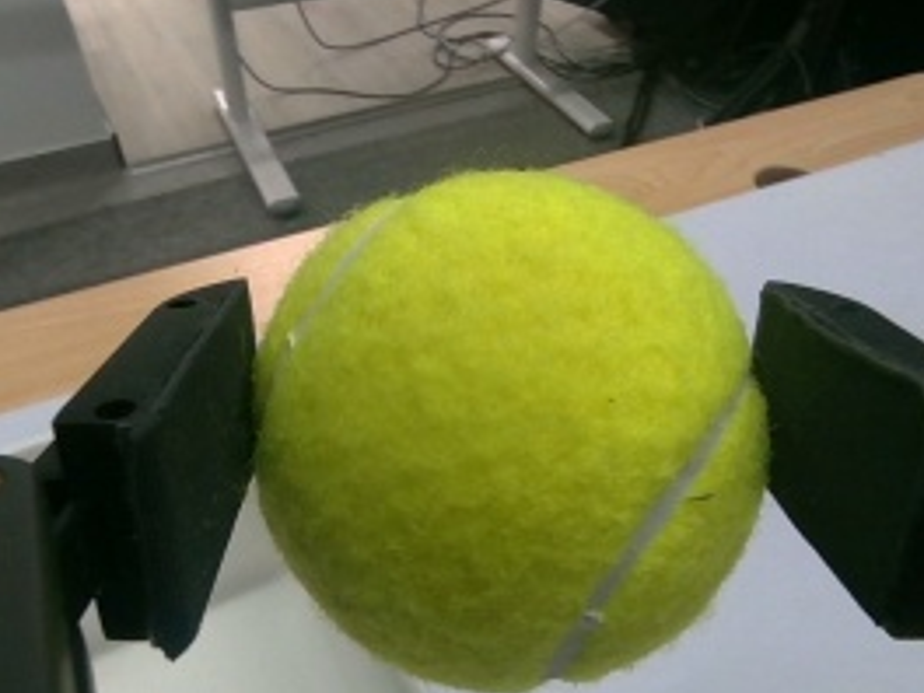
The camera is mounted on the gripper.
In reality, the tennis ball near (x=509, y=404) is 6.6 centimetres wide.
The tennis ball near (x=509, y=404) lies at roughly 8.6 centimetres from the camera.
